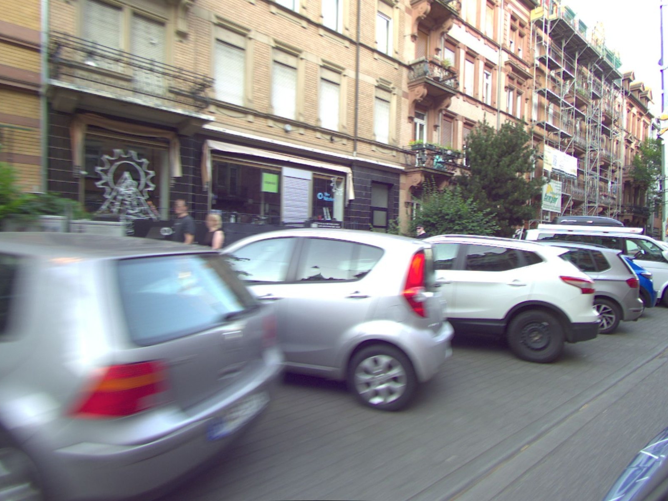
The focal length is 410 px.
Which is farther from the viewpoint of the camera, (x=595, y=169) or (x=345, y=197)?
(x=595, y=169)

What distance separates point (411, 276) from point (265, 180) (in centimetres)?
1072

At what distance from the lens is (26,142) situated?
926 centimetres

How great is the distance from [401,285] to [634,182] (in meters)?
50.9

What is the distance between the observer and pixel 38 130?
940cm

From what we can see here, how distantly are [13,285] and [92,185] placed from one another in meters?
16.7

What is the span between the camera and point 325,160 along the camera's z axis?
49.9ft

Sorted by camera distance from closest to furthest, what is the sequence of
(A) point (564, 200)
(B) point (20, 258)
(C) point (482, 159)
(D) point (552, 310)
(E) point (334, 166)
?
(B) point (20, 258), (D) point (552, 310), (E) point (334, 166), (C) point (482, 159), (A) point (564, 200)

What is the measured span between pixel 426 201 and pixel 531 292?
12321mm

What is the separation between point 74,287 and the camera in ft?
6.45

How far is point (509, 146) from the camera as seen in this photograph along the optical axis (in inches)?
707

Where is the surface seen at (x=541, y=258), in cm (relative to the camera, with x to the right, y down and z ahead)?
(278, 11, 564)

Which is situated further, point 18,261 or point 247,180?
point 247,180

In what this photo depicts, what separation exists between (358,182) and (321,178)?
2.45 metres

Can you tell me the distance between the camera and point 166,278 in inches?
98.6

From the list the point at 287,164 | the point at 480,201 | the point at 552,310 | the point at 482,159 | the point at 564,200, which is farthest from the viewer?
the point at 564,200

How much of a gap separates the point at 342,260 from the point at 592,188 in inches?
1343

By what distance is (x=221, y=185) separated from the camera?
18.5 m

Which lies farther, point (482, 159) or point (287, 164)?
point (482, 159)

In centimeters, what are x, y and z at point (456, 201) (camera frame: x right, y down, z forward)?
(584, -226, 1999)

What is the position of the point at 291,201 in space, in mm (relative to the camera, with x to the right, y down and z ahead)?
(-1488, -1659, 14390)

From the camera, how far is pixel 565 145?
3012cm

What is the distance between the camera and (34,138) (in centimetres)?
935
